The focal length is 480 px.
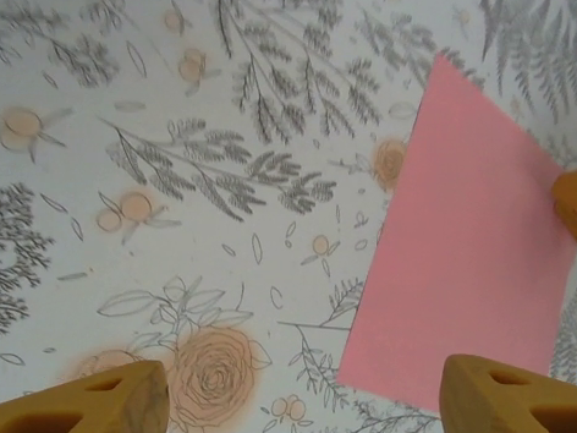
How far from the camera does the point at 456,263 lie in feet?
0.952

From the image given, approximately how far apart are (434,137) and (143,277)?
0.183 meters

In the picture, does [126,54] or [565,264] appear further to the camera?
[565,264]

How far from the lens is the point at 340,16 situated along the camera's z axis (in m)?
0.240

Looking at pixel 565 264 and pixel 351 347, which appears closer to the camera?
pixel 351 347

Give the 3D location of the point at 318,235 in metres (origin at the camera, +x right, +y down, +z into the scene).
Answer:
(0.014, 0.009, 0.233)

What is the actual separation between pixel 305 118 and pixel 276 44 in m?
0.036

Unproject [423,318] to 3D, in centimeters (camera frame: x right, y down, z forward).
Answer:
(7.7, 5.8, 27.4)

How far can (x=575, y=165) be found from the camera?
0.371 meters

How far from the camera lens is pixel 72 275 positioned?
17.3cm

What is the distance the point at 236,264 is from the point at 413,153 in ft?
0.409

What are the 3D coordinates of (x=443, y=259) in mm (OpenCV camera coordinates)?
(91, 26, 284)

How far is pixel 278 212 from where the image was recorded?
0.220 metres

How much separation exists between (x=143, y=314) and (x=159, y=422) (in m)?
0.100

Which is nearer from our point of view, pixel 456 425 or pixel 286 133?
pixel 456 425

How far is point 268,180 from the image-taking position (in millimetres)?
217

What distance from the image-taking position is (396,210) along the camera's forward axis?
262 mm

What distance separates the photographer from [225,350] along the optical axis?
206 millimetres

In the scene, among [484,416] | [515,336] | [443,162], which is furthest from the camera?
[515,336]

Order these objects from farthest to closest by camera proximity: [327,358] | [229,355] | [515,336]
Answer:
[515,336]
[327,358]
[229,355]

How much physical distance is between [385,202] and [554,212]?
0.174m

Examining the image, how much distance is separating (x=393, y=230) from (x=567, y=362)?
213 millimetres

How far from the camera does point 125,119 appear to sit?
182 mm
